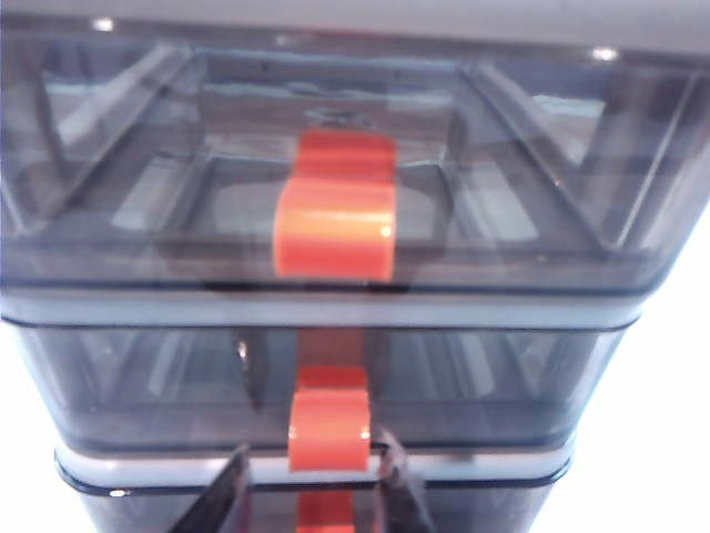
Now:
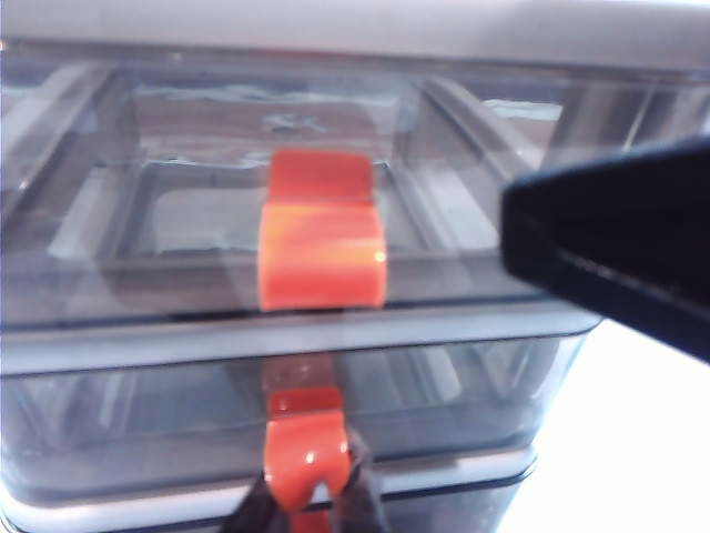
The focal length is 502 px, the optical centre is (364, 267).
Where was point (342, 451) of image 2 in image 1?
moved
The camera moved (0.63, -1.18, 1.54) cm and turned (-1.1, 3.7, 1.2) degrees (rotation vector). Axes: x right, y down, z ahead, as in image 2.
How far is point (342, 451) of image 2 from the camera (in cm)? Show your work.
Match in image 1: it moved, so can't triangulate
Depth by eye ≈ 9.2 cm
